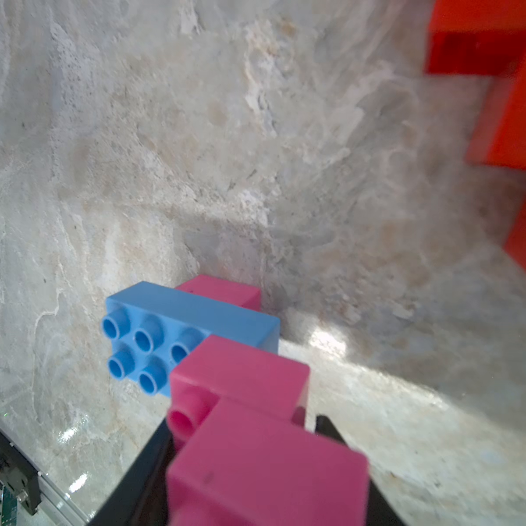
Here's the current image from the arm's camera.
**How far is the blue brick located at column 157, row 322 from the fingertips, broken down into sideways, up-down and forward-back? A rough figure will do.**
left: 0.03 metres, up: 0.03 metres, forward: 0.02 metres

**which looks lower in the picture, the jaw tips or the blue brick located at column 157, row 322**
the jaw tips

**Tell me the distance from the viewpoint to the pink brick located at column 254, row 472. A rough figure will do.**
0.05 metres

